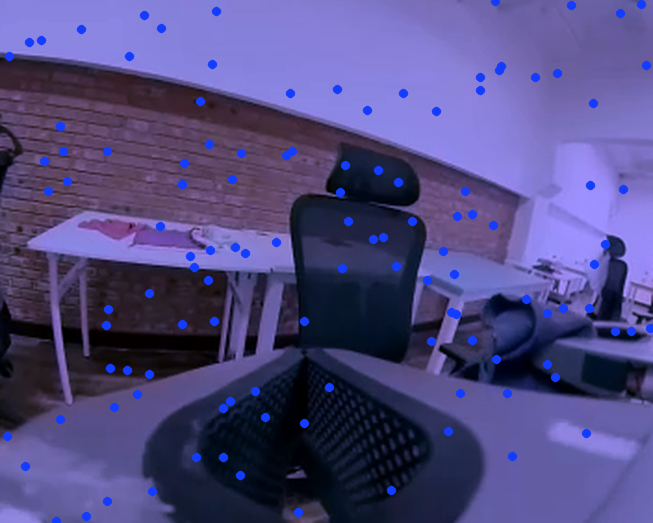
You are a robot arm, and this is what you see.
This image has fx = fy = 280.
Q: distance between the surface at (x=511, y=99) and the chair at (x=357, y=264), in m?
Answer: 2.40 meters
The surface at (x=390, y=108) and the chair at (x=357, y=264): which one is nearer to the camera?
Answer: the chair at (x=357, y=264)
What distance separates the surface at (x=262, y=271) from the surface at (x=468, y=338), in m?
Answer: 2.26 meters
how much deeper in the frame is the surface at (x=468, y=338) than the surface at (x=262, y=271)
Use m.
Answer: 1.54 meters
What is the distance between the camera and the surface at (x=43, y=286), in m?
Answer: 1.02 meters
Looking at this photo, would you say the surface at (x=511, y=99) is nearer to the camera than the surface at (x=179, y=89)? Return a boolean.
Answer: false
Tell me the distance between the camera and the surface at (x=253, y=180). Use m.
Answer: 1.36 meters
